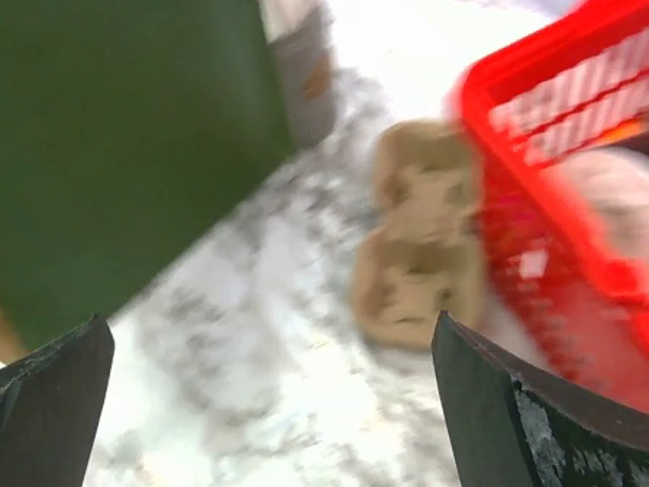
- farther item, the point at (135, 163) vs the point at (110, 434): point at (110, 434)
